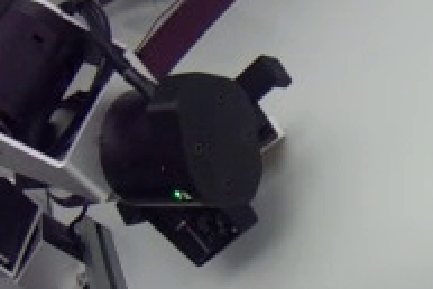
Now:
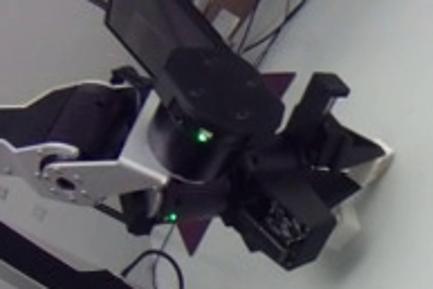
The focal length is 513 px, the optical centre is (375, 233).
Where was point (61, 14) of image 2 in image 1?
out of view
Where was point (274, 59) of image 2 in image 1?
out of view
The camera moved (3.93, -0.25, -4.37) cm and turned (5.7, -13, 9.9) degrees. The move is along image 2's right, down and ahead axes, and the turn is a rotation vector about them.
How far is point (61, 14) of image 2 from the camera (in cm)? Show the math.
In image 1: out of view, so can't triangulate
Estimated depth: about 215.2 cm
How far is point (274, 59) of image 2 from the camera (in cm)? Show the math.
In image 1: out of view, so can't triangulate
Estimated depth: about 97.5 cm
